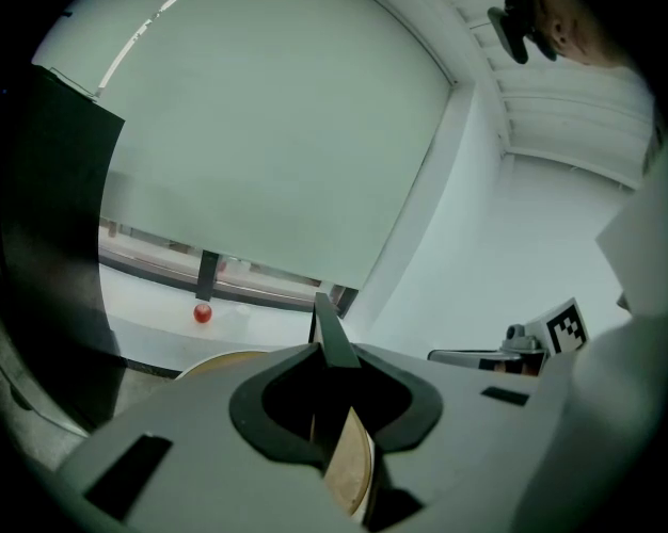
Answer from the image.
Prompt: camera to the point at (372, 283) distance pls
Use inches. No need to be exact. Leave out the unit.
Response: 41

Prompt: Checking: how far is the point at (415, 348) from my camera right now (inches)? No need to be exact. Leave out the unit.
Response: 61

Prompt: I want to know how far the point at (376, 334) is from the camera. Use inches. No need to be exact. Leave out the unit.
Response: 40

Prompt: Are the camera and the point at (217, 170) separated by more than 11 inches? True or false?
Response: True

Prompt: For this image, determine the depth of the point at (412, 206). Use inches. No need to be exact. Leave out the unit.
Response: 36

